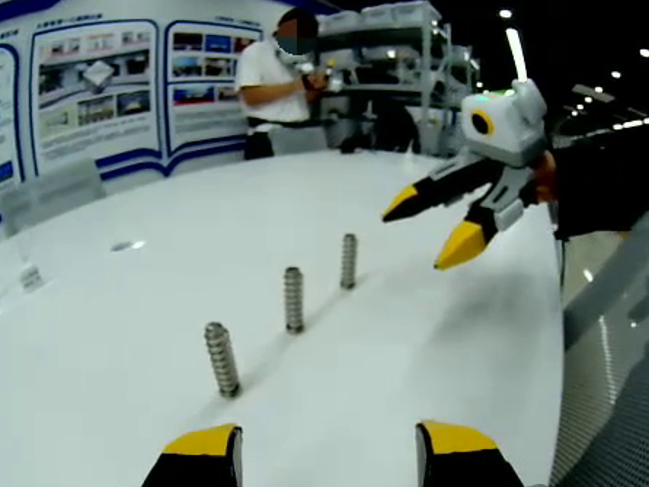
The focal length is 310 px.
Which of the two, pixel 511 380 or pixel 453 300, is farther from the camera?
pixel 453 300

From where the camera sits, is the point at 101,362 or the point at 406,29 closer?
the point at 101,362

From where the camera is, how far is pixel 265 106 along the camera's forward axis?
1463 millimetres

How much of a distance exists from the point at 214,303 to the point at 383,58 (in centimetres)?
292.7

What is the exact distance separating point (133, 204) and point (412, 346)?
773mm

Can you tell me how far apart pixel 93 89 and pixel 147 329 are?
210.1 centimetres

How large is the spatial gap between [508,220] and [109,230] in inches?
25.73

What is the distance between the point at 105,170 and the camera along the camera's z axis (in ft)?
5.494

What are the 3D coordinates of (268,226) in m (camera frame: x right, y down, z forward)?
(-0.092, -0.030, 0.504)

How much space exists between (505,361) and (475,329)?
0.047 meters

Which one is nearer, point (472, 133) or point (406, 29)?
point (472, 133)

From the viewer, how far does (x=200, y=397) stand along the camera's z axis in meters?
0.183

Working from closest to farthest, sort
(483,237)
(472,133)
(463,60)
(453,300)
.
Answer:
(483,237) → (472,133) → (453,300) → (463,60)

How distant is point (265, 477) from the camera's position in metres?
0.132

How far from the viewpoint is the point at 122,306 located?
282 millimetres

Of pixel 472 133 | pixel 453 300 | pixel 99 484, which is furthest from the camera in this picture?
pixel 453 300

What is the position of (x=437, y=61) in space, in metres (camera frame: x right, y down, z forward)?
(1.034, -1.734, 2.393)

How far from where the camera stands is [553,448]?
5.17 inches

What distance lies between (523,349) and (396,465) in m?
0.169

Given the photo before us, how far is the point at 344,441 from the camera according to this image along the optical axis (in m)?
0.157

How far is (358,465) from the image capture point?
141 millimetres

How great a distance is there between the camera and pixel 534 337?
24.1 centimetres

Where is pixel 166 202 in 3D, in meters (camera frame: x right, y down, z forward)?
(-0.381, -0.108, 0.679)
